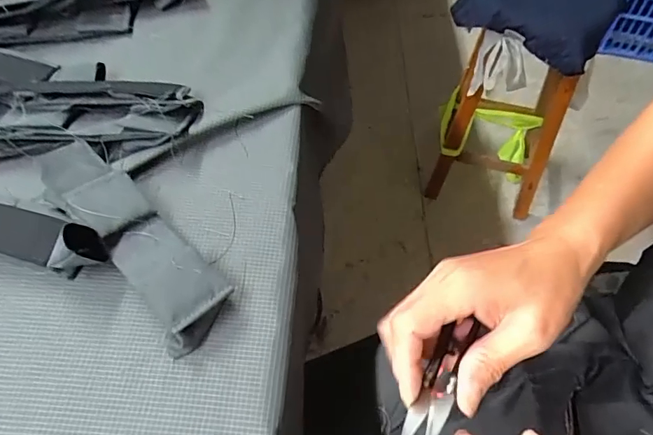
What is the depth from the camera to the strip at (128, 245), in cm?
33.5
